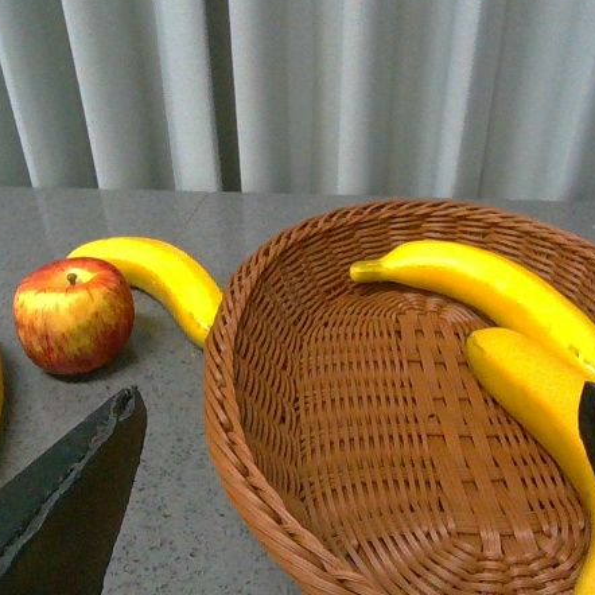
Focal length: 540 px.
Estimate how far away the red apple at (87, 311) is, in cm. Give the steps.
Physical size ~ 7.0 cm
Edge pixels: (18, 329), (132, 301)
Apparent size = sqrt((132 - 18)**2 + (329 - 301)**2) = 117 px
Distance from the camera = focal length * physical size / apparent size = 540 * 7.0 / 117 = 32.3 cm
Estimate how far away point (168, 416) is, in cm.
31.5
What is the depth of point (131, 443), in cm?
9.1
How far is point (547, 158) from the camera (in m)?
0.622
